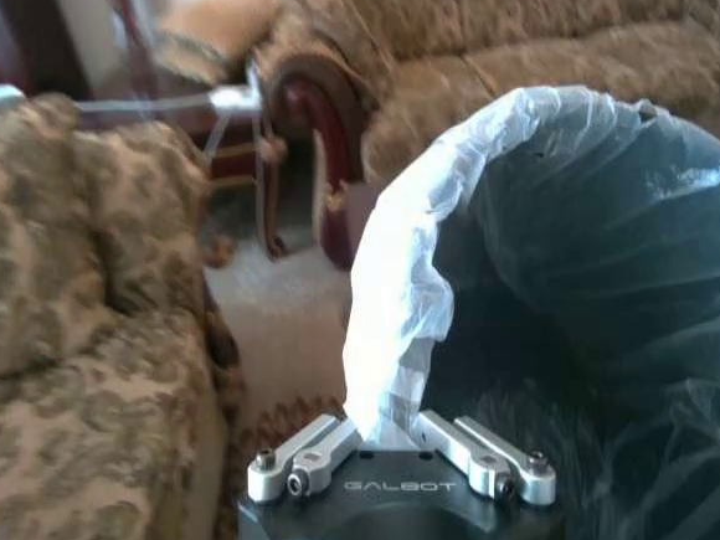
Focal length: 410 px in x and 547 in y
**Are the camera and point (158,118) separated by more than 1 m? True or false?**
true

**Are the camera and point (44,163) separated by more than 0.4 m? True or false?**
true

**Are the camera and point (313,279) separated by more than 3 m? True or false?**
false

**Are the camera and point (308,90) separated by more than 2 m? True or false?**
false

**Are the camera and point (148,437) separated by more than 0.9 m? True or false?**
false

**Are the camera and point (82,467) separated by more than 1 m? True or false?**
false

